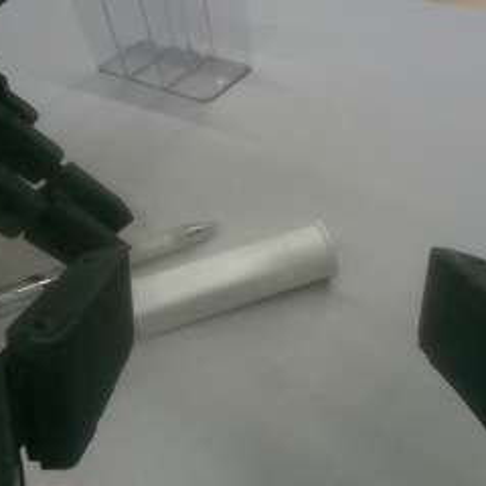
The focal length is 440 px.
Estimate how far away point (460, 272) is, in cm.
8.4
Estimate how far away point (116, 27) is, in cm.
31.9
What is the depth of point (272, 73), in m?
0.333
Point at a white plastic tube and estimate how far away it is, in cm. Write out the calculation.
Location: (219, 282)
Edges: (223, 253), (239, 304)
Apparent span = √((239 − 223)² + (304 − 253)²) = 53 px
Physical span ≈ 2.3 cm
Distance = focal length × physical span / apparent span = 440 × 2.3 / 53 = 19.1 cm
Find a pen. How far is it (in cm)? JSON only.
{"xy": [5, 300], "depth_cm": 21.6}
